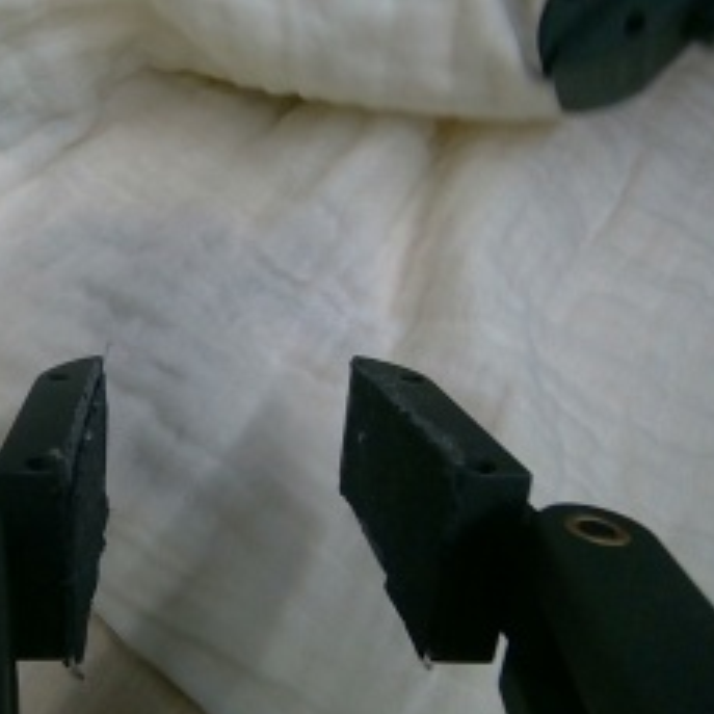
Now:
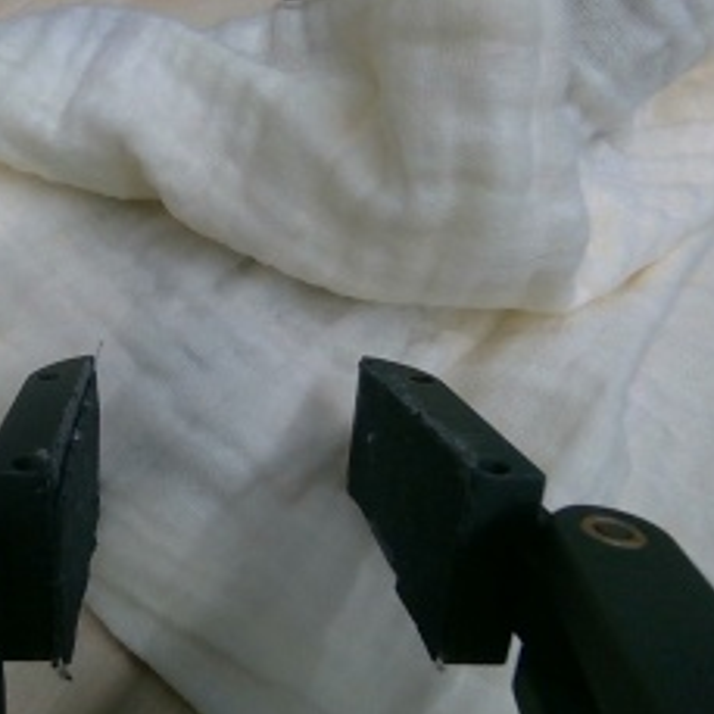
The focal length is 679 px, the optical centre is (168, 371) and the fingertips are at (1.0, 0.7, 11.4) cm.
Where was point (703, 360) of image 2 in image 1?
[618, 369]
